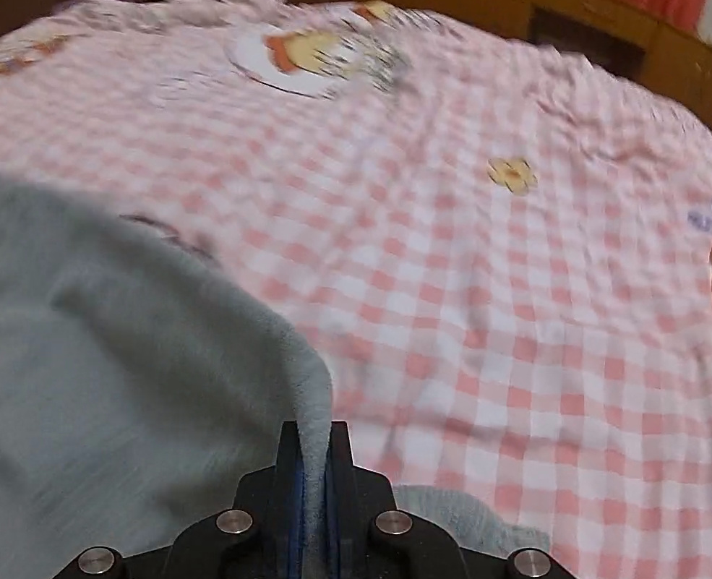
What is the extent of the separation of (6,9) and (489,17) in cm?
185.4

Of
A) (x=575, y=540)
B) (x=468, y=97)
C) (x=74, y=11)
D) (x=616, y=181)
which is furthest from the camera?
(x=74, y=11)

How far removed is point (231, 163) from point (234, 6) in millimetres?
693

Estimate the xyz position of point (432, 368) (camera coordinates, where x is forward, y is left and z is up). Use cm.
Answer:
(26.7, -4.7, -4.8)

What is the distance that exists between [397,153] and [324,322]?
211 mm

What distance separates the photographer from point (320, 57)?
598mm

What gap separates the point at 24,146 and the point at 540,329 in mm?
576

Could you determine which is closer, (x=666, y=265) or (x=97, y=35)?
(x=666, y=265)

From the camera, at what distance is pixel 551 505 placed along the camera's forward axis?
214 millimetres

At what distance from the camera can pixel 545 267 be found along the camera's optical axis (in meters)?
0.343

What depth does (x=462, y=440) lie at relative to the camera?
9.53 inches

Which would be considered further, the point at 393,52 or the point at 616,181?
the point at 393,52

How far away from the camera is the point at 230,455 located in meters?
0.128

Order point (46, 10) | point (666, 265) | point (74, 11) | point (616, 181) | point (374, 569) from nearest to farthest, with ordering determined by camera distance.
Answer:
point (374, 569) → point (666, 265) → point (616, 181) → point (74, 11) → point (46, 10)

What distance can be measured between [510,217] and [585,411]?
0.614ft

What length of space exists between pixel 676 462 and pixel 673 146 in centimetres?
45.2

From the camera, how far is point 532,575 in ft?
0.195

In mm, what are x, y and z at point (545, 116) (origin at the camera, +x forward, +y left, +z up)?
(504, -244, 222)

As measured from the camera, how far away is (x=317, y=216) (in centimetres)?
35.2

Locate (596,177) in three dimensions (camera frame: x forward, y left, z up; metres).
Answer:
(0.432, -0.267, 0.127)

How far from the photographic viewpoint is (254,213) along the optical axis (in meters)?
0.346

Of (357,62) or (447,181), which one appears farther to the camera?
(357,62)

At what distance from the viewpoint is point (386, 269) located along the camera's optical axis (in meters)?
0.325
